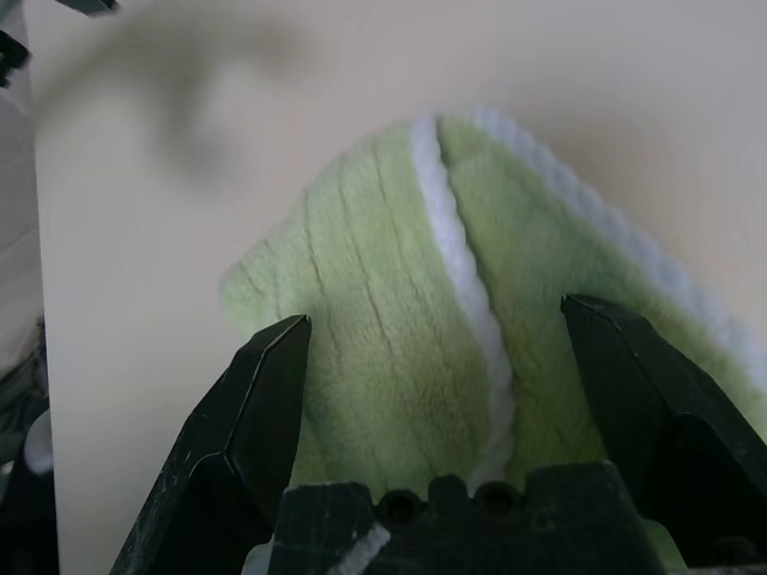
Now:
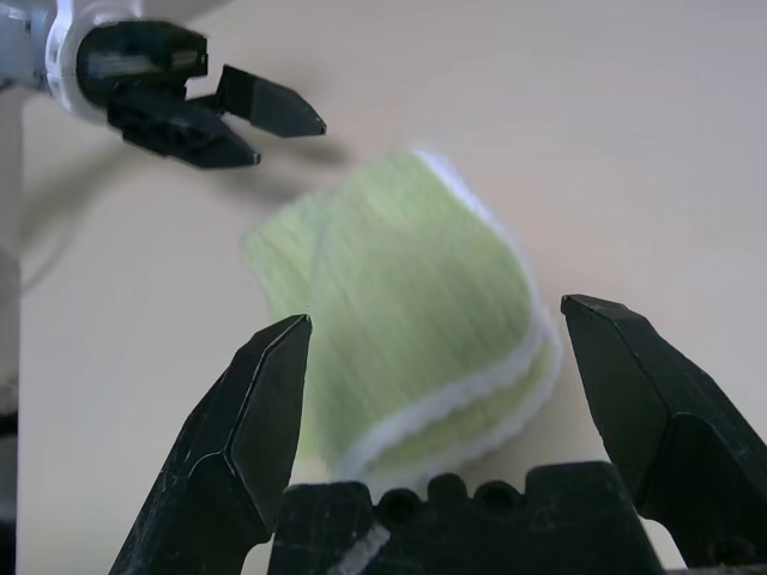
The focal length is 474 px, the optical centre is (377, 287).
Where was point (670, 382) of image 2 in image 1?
on the gripper
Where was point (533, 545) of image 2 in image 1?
on the gripper
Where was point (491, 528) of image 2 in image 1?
on the gripper
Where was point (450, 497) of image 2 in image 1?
on the gripper
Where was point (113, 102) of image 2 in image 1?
moved
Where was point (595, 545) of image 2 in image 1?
on the gripper
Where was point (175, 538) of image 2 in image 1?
on the gripper
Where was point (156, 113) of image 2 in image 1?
moved
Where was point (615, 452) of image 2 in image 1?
on the gripper
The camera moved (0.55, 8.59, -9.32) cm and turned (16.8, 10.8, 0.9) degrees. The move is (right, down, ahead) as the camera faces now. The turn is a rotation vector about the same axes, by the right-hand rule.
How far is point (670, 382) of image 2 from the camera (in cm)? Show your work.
Same point in image 1: it moves with the camera, so can't triangulate
Depth by eye ~ 8.2 cm
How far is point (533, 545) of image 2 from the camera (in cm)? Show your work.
Same point in image 1: it moves with the camera, so can't triangulate
Depth by eye ~ 5.5 cm
